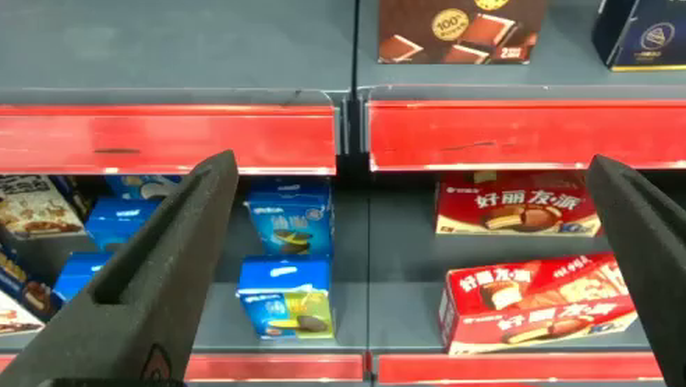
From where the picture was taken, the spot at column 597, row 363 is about 21.6 in away.
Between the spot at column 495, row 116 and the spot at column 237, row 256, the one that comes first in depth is the spot at column 495, row 116.
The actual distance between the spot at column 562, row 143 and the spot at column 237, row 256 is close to 19.4 in.
